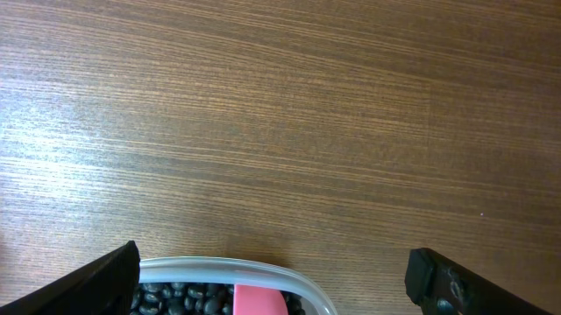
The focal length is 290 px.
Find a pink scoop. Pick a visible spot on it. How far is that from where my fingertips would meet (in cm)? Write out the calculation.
Where the fingertips would meet: pixel (277, 261), depth ≈ 9.5 cm
Pink scoop: pixel (258, 301), depth ≈ 17.2 cm
Forward = object depth - fingertip depth = 17.2 - 9.5 = 7.7 cm
Right of the fingertips ≈ -1.2 cm
Down from the fingertips ≈ 5.3 cm
Distance = √(forward² + right² + down²) = √(7.7² + (-1.2)² + 5.3²) = 9.4 cm
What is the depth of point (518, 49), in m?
0.266
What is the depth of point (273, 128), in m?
0.246
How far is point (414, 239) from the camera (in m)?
0.246
